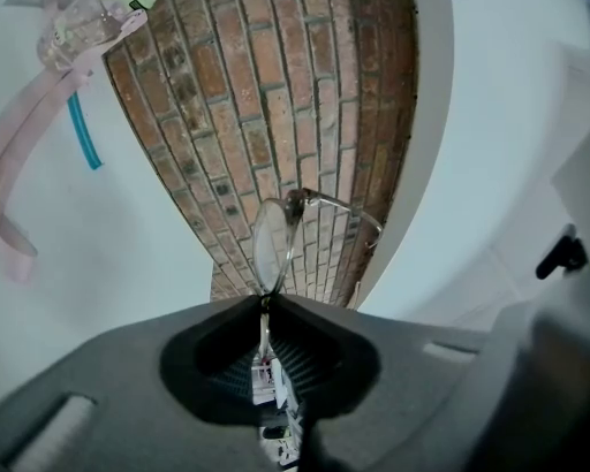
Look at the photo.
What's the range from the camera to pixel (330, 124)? 14.7 in.
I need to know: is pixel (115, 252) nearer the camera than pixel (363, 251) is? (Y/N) Y.
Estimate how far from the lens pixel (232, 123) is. 12.2 in.
